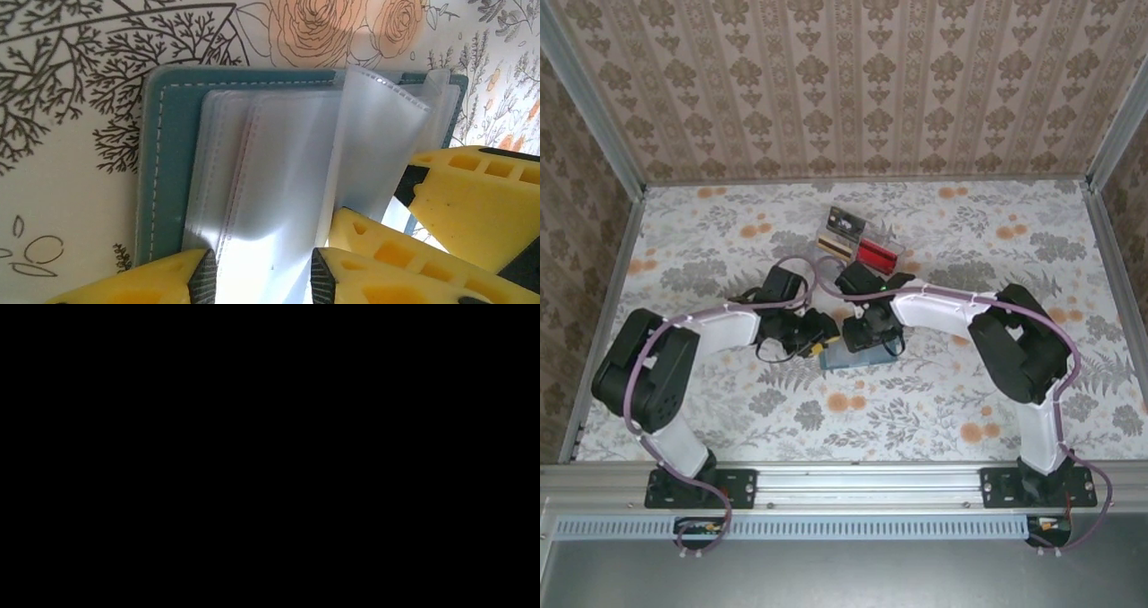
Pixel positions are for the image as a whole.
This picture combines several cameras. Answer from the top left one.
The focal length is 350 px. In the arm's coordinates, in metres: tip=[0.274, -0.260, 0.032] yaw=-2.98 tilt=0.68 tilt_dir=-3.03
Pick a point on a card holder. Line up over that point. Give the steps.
Card holder: at (168, 153)
Spot straight below the gripper: (250, 252)
Gap right in the picture ≈ -0.016 m
Gap up in the picture ≈ 0.036 m
Picture right, in the arm's axes = (cos(yaw), sin(yaw)) = (cos(-2.98), sin(-2.98)) = (-0.987, -0.161)
Picture up, in the arm's axes = (-sin(yaw), cos(yaw)) = (0.161, -0.987)
Move = gap right × picture right + gap up × picture up = -0.016 × (-0.987, -0.161) + 0.036 × (0.161, -0.987) = (0.022, -0.033) m
Goal = tip + move = (0.274, -0.260) + (0.022, -0.033) = (0.296, -0.293) m
Distance to move = √(0.022² + (-0.033)²) = 0.040 m
Lined up to begin with (within 0.02 m)? 0.040 ≥ 0.02, so no
